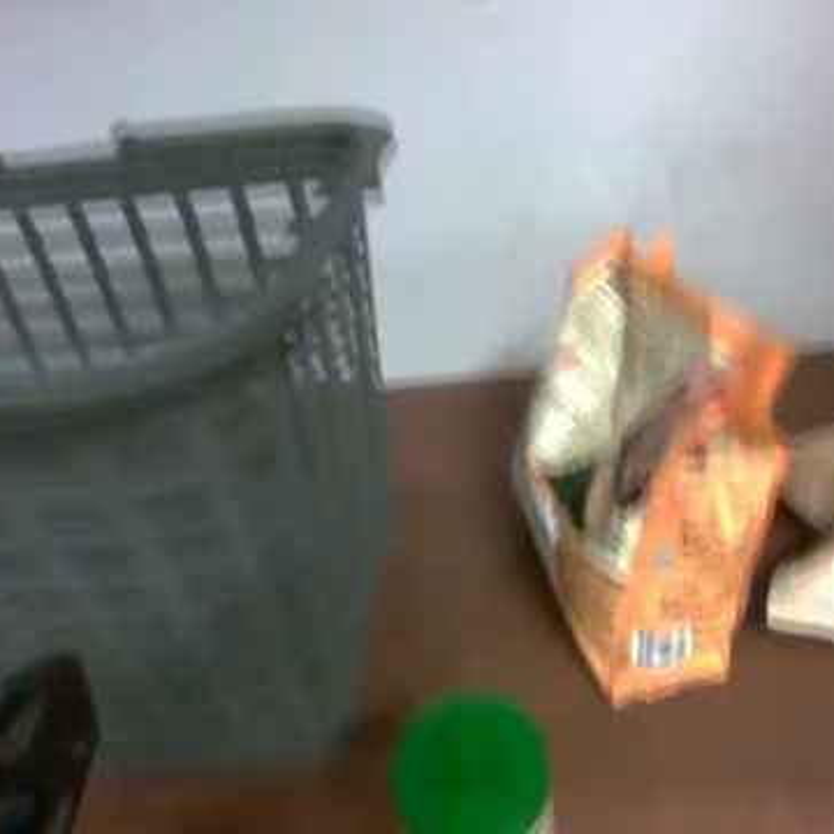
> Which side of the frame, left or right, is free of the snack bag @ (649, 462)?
left
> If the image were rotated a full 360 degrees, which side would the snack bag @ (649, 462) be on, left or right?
right
